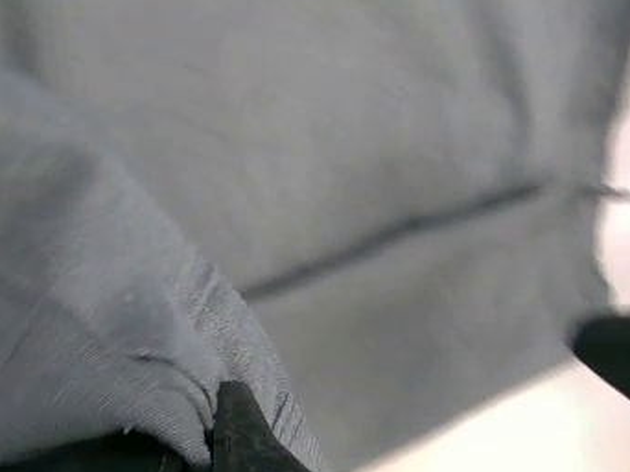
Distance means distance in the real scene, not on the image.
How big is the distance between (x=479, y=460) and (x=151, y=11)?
280 millimetres

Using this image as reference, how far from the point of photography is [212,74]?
0.766ft

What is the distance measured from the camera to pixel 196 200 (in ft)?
0.765

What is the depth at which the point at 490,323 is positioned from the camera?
361 mm

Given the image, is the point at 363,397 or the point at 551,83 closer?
the point at 363,397

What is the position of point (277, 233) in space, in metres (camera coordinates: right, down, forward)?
(-0.014, -0.001, 0.260)

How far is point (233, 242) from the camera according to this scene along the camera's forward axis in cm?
24.6

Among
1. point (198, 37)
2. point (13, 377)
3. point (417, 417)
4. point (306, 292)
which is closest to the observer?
point (13, 377)

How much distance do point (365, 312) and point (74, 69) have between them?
0.152 meters

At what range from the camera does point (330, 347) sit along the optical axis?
11.24 inches

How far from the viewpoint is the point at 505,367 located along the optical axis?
14.83 inches

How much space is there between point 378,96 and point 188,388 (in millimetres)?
184

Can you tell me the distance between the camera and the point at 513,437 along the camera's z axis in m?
0.400

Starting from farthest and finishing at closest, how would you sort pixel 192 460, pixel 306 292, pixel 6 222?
pixel 306 292 → pixel 6 222 → pixel 192 460

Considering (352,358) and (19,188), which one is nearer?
(19,188)

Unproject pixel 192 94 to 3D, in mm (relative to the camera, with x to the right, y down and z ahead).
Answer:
(-39, -44, 229)

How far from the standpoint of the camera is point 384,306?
305mm

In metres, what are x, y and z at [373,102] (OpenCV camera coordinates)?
(0.021, -0.050, 0.287)

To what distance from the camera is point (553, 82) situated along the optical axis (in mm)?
372

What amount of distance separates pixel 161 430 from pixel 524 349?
0.309 meters

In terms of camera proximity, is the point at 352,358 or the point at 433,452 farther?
the point at 433,452

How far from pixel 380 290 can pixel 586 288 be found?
0.573 feet

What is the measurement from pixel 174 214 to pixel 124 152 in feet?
0.086
